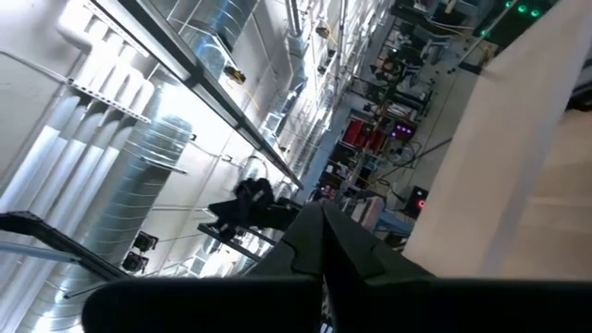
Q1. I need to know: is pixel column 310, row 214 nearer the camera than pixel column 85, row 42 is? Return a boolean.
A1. True

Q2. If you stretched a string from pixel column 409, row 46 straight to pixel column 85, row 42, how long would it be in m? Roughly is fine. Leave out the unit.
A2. 4.4

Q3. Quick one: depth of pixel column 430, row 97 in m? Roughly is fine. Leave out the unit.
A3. 4.8

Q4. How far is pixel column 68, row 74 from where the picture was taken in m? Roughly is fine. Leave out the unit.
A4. 1.9

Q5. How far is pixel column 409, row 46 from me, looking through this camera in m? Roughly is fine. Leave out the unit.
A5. 4.7

